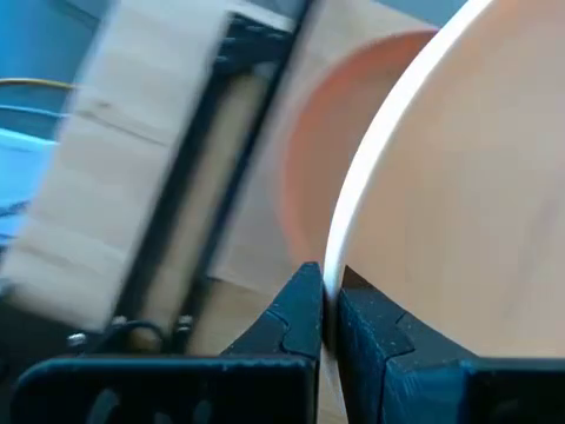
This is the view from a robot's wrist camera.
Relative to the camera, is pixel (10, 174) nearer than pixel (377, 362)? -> no
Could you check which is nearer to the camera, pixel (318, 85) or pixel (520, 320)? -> pixel (520, 320)
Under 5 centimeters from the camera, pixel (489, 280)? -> no
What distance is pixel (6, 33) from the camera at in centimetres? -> roughly 121 centimeters
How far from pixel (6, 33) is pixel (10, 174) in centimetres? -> roughly 51 centimeters
